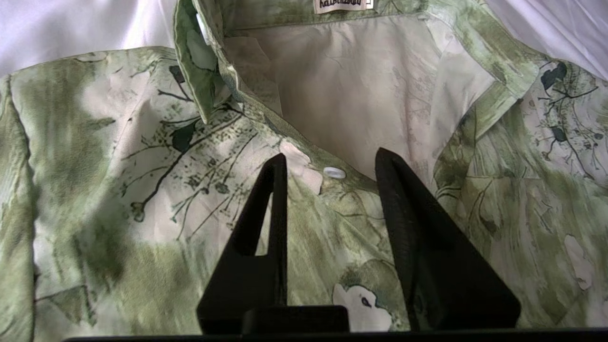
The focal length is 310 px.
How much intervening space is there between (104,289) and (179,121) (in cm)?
10.2

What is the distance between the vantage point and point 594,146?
0.329 m

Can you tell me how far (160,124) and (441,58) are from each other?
0.864 ft

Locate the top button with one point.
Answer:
(335, 173)

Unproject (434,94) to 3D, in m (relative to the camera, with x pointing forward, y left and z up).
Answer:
(0.278, -0.119, 0.075)

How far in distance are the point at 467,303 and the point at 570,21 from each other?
0.531 metres

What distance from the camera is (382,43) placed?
28.0 centimetres

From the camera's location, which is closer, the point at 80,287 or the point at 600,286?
the point at 80,287

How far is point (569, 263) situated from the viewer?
0.269 metres

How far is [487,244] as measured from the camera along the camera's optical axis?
24.7 cm

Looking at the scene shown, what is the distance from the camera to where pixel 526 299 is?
0.241m

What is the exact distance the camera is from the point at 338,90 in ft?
0.808

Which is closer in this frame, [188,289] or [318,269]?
[188,289]

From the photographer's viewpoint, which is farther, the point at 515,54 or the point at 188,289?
the point at 515,54

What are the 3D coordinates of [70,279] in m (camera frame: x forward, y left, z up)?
(0.149, 0.115, -0.051)

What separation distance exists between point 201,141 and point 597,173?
1.295ft

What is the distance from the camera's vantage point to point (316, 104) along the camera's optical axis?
235 mm

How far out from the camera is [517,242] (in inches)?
10.23
